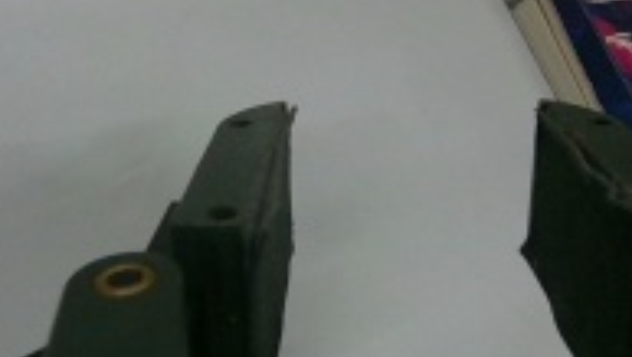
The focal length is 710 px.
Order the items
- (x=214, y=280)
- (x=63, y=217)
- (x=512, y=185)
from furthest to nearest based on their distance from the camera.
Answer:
1. (x=512, y=185)
2. (x=63, y=217)
3. (x=214, y=280)

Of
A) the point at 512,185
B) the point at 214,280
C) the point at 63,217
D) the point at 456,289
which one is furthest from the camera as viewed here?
the point at 512,185

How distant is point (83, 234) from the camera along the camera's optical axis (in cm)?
13.5

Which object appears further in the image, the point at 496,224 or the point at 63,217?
the point at 496,224

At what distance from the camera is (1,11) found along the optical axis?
148 millimetres

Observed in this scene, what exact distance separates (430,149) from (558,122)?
8.5 cm

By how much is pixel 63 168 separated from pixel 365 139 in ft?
0.23

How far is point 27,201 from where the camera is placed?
0.13 m

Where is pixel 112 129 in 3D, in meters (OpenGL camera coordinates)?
(-0.041, 0.010, -0.146)

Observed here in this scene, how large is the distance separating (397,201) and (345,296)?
1.13 inches

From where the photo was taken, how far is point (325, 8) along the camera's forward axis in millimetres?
187

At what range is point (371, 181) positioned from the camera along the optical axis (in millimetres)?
166

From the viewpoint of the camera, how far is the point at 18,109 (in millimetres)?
140

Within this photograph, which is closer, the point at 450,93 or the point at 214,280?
the point at 214,280

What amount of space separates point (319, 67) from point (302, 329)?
0.07 m

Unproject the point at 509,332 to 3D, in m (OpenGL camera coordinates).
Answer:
(0.044, -0.034, -0.162)

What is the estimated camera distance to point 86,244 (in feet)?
0.44

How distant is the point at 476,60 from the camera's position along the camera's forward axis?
20.2 cm

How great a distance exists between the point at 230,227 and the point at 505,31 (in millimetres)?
164

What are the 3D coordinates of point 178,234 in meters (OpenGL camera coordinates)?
(-0.014, -0.006, -0.075)

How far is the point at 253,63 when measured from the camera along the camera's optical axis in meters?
0.17

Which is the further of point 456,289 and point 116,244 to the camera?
point 456,289

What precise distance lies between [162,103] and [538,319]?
9.9 cm
